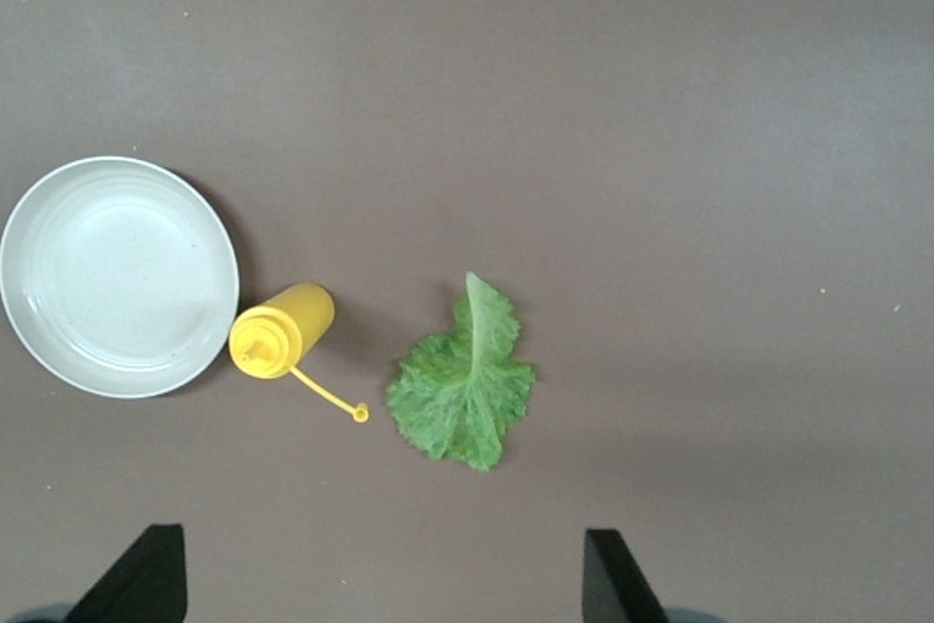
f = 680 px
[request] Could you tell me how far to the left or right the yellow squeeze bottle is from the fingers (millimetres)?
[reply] 86mm to the left
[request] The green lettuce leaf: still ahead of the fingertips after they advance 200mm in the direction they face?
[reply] yes
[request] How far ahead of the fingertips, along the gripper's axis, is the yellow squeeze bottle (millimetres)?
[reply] 265mm
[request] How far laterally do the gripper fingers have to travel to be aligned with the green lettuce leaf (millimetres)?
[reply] 35mm to the right
